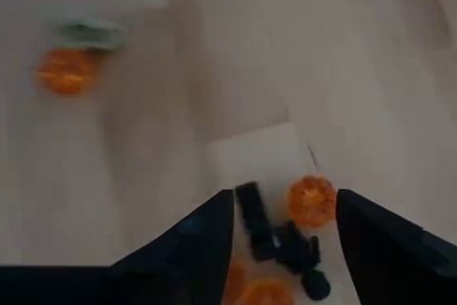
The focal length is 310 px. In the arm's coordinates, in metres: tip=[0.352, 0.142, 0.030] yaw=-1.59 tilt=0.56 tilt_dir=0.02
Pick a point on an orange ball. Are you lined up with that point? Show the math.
Orange ball: pixel (311, 194)
Spot straight below the gripper: (278, 202)
Error right in the picture ≈ 0.016 m
Error up in the picture ≈ 0.004 m
Picture right, in the arm's axes = (cos(yaw), sin(yaw)) = (cos(-1.59), sin(-1.59)) = (-0.019, -1.000)
Picture up, in the arm's axes = (-sin(yaw), cos(yaw)) = (1.000, -0.019)
Move = error right × picture right + error up × picture up = 0.016 × (-0.019, -1.000) + 0.004 × (1.000, -0.019) = (0.004, -0.016) m
Goal = tip + move = (0.352, 0.142) + (0.004, -0.016) = (0.356, 0.126) m
Distance to move = √(0.004² + (-0.016)²) = 0.016 m
Lined up (within 0.02 m)? 0.016 < 0.02, so yes
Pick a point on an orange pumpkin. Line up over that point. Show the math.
Orange pumpkin: pixel (268, 298)
Spot straight below the gripper: (278, 202)
Error right in the picture ≈ -0.005 m
Error up in the picture ≈ -0.040 m
Picture right, in the arm's axes = (cos(yaw), sin(yaw)) = (cos(-1.59), sin(-1.59)) = (-0.019, -1.000)
Picture up, in the arm's axes = (-sin(yaw), cos(yaw)) = (1.000, -0.019)
Move = error right × picture right + error up × picture up = -0.005 × (-0.019, -1.000) + (-0.040) × (1.000, -0.019) = (-0.040, 0.006) m
Goal = tip + move = (0.352, 0.142) + (-0.040, 0.006) = (0.312, 0.148) m
Distance to move = √((-0.040)² + 0.006²) = 0.040 m
Lined up before the move (within 0.02 m)? 0.040 ≥ 0.02, so no
